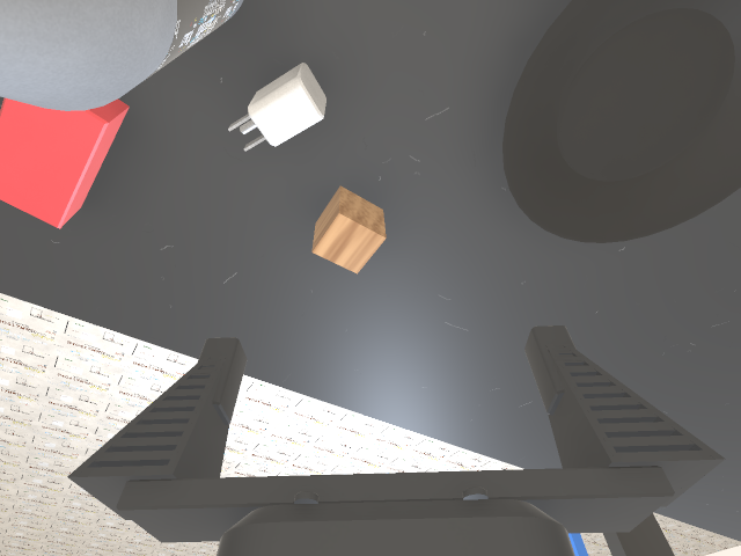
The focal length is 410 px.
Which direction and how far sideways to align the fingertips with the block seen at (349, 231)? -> Left by 1.6 cm.
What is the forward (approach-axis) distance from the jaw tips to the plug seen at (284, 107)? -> Around 12.5 cm.
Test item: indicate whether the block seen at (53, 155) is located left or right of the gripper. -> Left.
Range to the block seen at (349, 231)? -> Around 24.9 cm.
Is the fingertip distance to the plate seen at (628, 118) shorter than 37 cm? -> Yep.
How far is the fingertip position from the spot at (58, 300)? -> Around 32.0 cm.
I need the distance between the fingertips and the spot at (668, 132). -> Around 23.9 cm.
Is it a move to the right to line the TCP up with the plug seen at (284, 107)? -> Nope.
